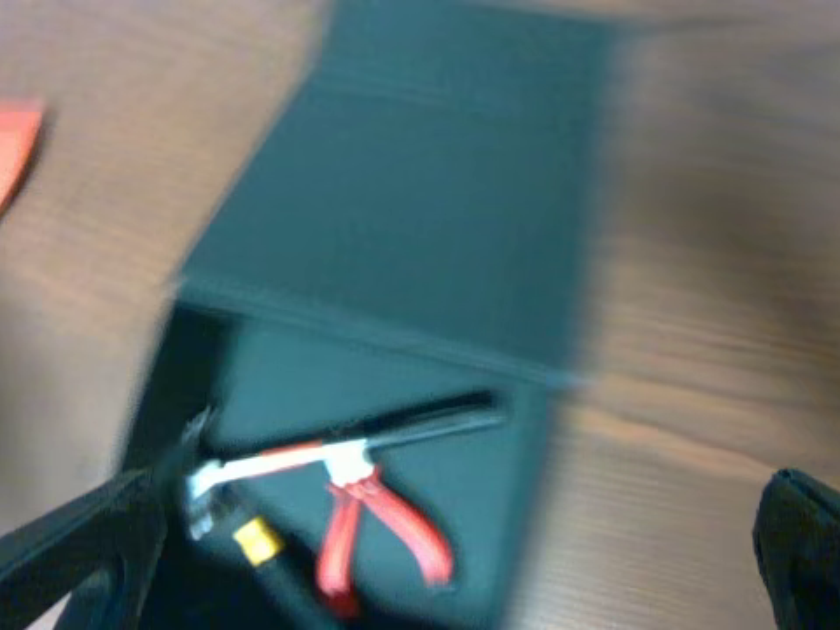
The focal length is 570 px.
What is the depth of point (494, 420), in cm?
33.5
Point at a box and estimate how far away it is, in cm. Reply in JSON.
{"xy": [385, 265], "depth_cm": 30.1}
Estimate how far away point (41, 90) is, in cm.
39.0
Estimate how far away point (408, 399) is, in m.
0.342
